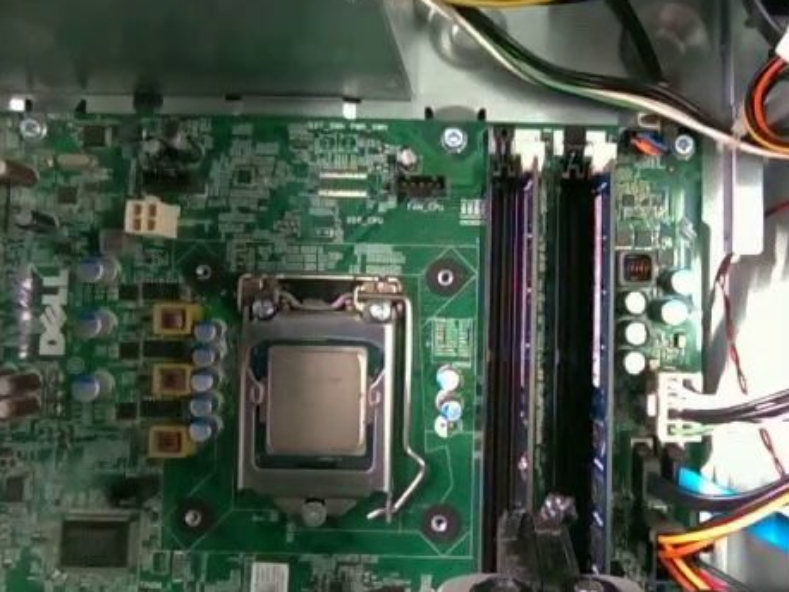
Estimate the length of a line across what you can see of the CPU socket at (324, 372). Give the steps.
True size ≈ 6.9 cm
Edges: (324, 276), (324, 505)
Size in the image = 505 - 276 = 229 px
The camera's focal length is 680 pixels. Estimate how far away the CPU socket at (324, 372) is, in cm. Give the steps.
Distance from the camera = focal length × true size / size in the image = 680 × 6.9 / 229 = 20.5 cm
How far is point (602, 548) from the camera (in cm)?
19.1
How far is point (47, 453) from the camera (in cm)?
20.8
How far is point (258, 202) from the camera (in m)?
0.214
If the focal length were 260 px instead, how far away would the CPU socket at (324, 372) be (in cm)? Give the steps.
Distance from the camera = focal length × true size / size in the image = 260 × 6.9 / 229 = 7.8 cm
